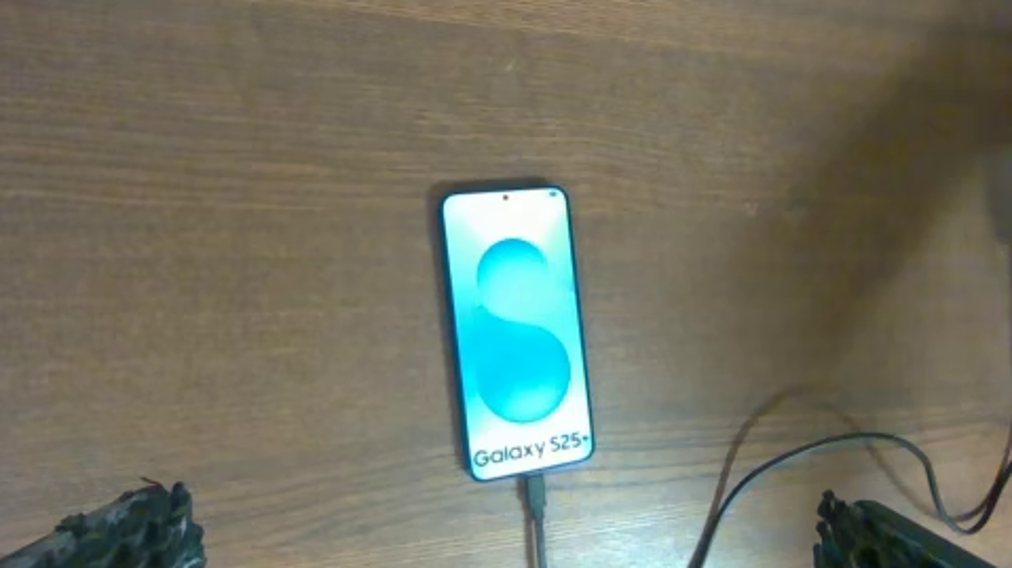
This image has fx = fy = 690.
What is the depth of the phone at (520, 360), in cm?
38.3
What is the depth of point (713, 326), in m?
0.439
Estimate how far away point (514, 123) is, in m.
0.396
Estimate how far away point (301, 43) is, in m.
0.355
